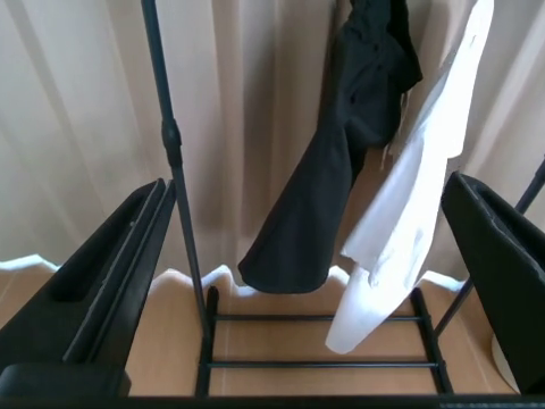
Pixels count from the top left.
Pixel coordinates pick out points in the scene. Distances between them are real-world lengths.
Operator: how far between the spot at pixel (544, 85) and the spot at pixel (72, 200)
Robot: 123.0 centimetres
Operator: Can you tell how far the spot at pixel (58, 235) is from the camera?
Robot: 112.0 centimetres
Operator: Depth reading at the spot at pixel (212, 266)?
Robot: 128.1 centimetres
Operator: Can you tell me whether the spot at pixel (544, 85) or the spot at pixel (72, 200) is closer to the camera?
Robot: the spot at pixel (544, 85)
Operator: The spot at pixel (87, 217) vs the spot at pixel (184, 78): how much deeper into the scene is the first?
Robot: 28.8 centimetres
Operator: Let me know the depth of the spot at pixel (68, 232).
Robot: 111.1 centimetres
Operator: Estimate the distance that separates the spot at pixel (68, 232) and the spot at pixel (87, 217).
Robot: 10.8 centimetres
